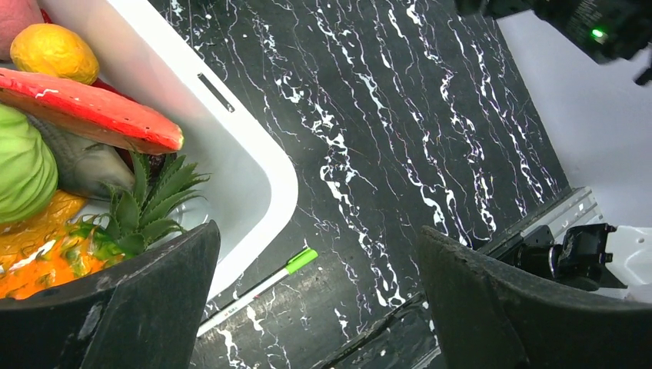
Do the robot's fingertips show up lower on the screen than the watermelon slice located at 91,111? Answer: yes
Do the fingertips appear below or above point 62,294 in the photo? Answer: above
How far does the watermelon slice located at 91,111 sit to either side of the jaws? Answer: left: 168 mm
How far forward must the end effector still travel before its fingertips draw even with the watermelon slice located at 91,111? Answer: approximately 117 mm
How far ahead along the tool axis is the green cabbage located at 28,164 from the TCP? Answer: approximately 78 mm
